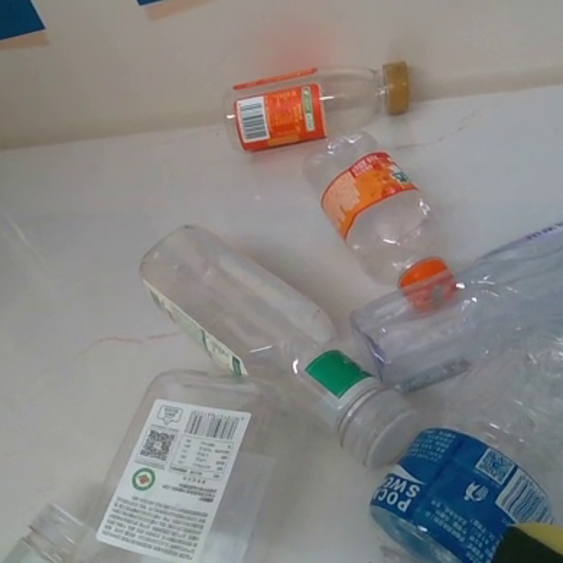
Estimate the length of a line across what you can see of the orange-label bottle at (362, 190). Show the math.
True size ~ 5.4 cm
Opposite edges: (328, 215), (397, 167)
Apparent size = sqrt((397 - 328)**2 + (215 - 167)**2) = 84 px
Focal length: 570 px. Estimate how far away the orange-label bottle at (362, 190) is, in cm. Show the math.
Distance = focal length * true size / apparent size = 570 * 5.4 / 84 = 36.6 cm
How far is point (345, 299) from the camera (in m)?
0.392
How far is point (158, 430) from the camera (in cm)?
31.2
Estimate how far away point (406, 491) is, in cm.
23.6
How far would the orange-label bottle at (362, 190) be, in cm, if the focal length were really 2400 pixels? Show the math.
Distance = focal length * true size / apparent size = 2400 * 5.4 / 84 = 154.3 cm
